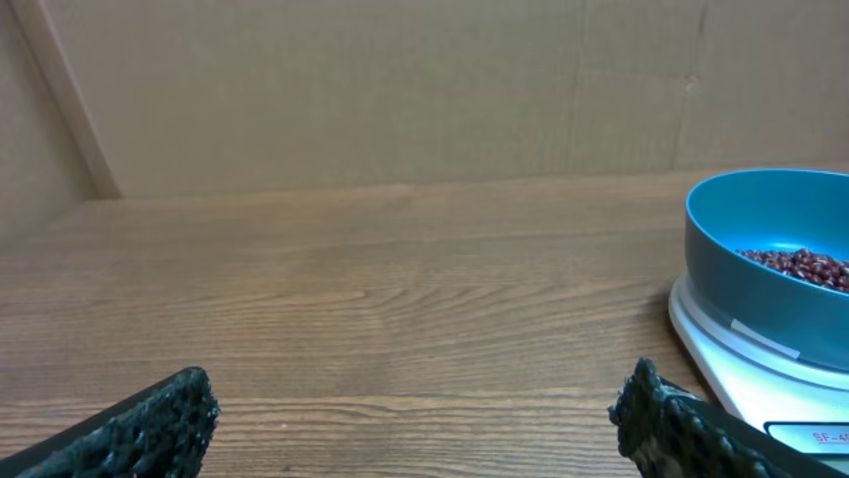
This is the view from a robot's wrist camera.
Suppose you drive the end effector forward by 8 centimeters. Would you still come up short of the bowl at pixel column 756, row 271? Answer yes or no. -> yes
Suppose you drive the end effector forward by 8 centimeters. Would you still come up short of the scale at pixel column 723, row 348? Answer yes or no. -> yes
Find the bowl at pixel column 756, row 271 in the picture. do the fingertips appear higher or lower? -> lower
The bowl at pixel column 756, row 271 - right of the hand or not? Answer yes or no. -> yes
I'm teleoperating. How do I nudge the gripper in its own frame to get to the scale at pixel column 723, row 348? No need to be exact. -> 0.19 meters right, 0.11 meters down, 0.15 meters forward
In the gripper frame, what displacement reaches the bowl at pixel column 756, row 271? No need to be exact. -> 0.18 meters right, 0.04 meters down, 0.13 meters forward
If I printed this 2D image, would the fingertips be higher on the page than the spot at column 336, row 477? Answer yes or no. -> yes
